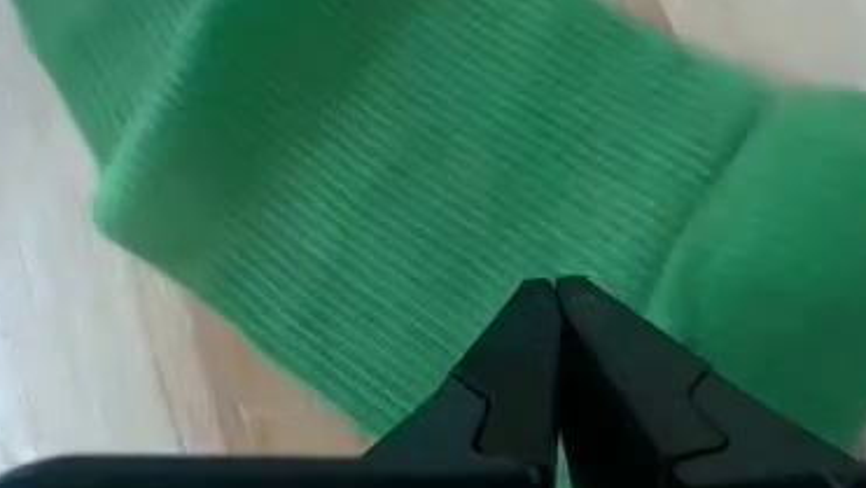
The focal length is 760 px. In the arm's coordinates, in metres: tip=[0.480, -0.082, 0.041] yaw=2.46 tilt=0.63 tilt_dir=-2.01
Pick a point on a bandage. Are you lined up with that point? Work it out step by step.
Bandage: pixel (437, 293)
Spot straight below the gripper: (579, 332)
Offset right in the image: about -0.028 m
Offset up in the image: about 0.008 m
Image right, in the arm's axes = (cos(yaw), sin(yaw)) = (cos(2.46), sin(2.46)) = (-0.777, 0.630)
Image up, in the arm's axes = (-sin(yaw), cos(yaw)) = (-0.630, -0.777)
Move = offset right * image right + offset up * image up = -0.028 * (-0.777, 0.630) + 0.008 * (-0.630, -0.777) = (0.017, -0.024) m
Target = tip + move = (0.480, -0.082) + (0.017, -0.024) = (0.497, -0.106) m
Distance to move = sqrt(0.017^2 + (-0.024)^2) = 0.029 m
Lined up (within 0.02 m)? 0.029 >= 0.02, so no
